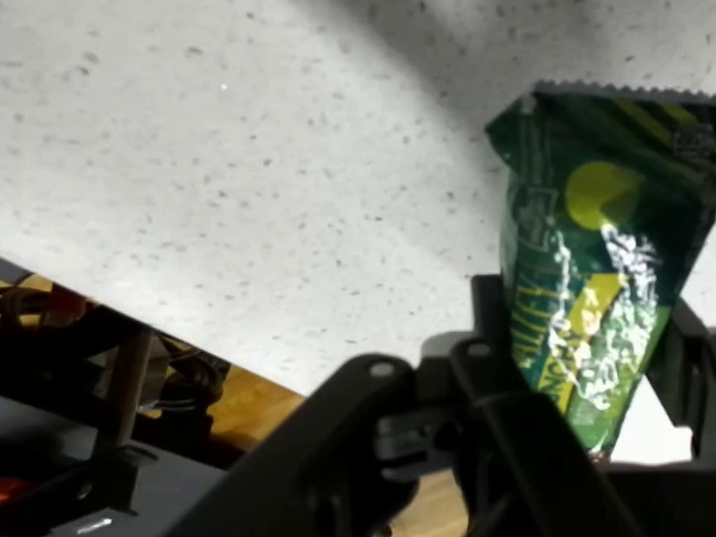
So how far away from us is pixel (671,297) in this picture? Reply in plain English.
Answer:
The z-distance from the camera to pixel (671,297) is 12.8 centimeters.
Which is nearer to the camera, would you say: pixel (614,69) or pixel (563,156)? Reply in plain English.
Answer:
Looking at pixel (614,69) and pixel (563,156), the camera sits closer to pixel (563,156).
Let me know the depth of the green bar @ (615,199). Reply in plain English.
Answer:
Along the camera's viewing axis, the green bar @ (615,199) is 11.8 centimeters out.
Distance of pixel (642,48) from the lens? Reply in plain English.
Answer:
The depth of pixel (642,48) is 16.2 centimeters.
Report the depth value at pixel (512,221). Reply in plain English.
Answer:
The z-distance from the camera to pixel (512,221) is 13.2 centimeters.
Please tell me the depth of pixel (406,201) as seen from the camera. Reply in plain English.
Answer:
As far as I can tell, pixel (406,201) is 20.1 centimeters from the camera.
